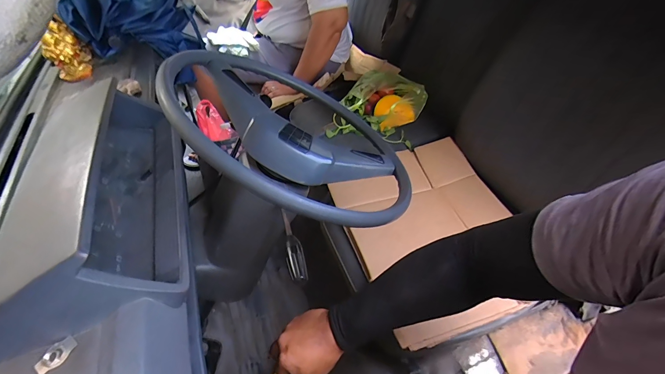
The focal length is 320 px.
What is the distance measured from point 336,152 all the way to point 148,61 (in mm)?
528

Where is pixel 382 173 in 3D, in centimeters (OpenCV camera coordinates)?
(8.6, -2.4, 54.7)

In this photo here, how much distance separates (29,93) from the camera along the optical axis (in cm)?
65.4

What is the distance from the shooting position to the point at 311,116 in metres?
1.012

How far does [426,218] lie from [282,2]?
0.890 metres

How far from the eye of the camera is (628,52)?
0.584 metres

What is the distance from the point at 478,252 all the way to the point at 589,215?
134mm

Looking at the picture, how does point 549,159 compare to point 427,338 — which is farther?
point 549,159

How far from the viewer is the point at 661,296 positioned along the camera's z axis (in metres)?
0.214

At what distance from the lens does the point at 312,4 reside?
1.018 meters

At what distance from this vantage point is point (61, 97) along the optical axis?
0.627 metres

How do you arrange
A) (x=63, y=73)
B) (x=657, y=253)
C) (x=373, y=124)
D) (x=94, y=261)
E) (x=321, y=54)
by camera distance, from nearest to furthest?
(x=657, y=253), (x=94, y=261), (x=63, y=73), (x=373, y=124), (x=321, y=54)

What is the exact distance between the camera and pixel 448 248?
1.397ft

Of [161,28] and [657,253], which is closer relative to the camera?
[657,253]

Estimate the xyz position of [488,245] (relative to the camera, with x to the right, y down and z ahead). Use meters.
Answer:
(0.190, 0.071, 0.386)

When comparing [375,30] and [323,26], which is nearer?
[323,26]

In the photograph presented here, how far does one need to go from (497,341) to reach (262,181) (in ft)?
2.139

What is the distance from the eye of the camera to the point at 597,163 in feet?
2.067

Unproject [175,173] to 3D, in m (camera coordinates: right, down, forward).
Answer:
(-0.232, -0.020, 0.470)

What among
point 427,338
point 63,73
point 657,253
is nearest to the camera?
point 657,253

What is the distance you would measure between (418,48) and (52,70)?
1071mm

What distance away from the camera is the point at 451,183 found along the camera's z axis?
2.773ft

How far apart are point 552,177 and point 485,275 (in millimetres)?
440
